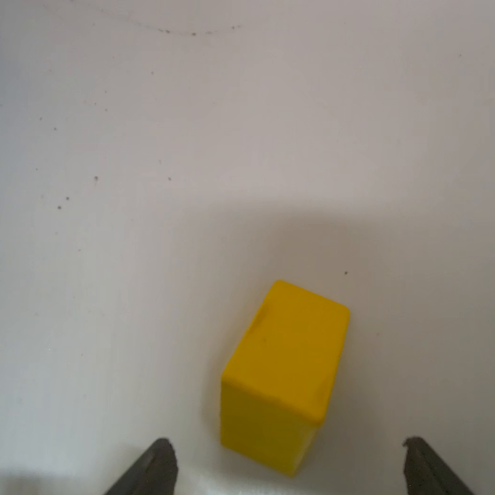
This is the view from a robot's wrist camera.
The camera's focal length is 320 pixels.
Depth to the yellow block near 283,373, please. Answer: 0.087 m.
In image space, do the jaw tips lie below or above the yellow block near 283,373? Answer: Below.
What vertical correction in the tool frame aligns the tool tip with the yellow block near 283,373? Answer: 0.027 m up.
